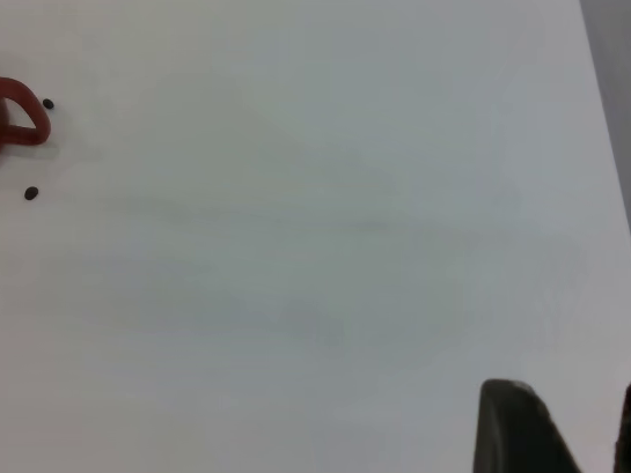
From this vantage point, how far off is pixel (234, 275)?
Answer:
Depth: 51.1 cm.
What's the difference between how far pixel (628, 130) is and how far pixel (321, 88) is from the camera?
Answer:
That's about 24.7 cm.
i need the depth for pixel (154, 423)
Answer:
The depth is 45.3 cm.
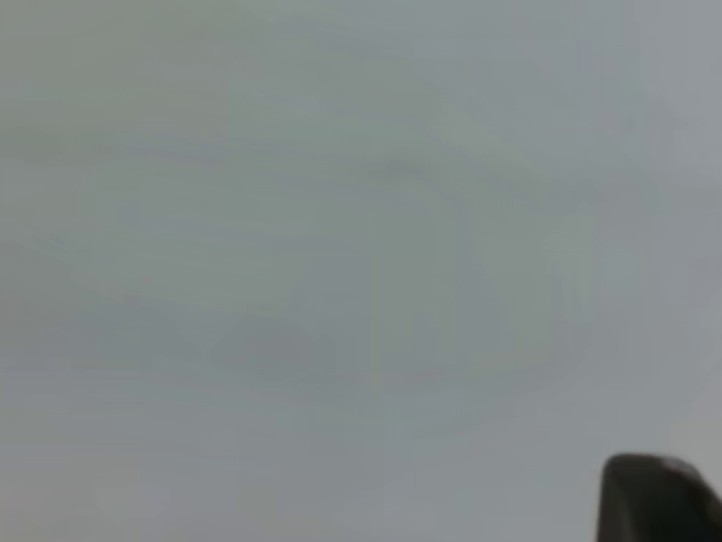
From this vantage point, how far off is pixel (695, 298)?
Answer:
Depth: 54.4 cm.
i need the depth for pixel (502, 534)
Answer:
The depth is 48.6 cm.
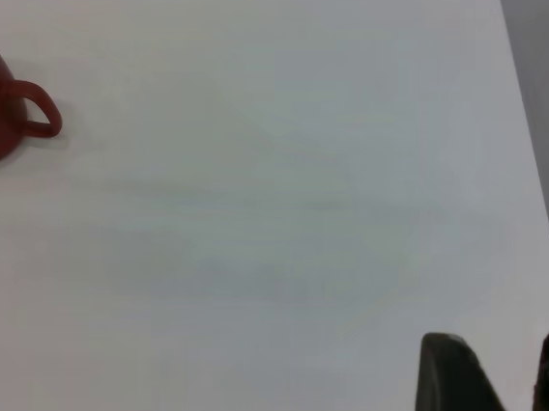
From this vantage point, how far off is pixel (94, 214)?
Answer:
Depth: 51.4 cm.
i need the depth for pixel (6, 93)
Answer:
The depth is 47.5 cm.
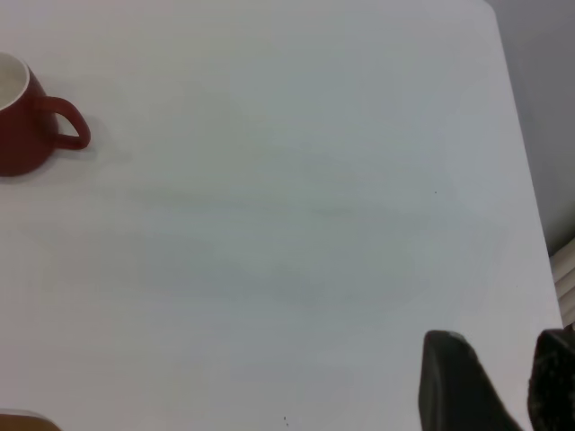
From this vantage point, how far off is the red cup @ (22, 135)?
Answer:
Depth: 48.1 cm.
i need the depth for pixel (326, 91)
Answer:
The depth is 62.5 cm.
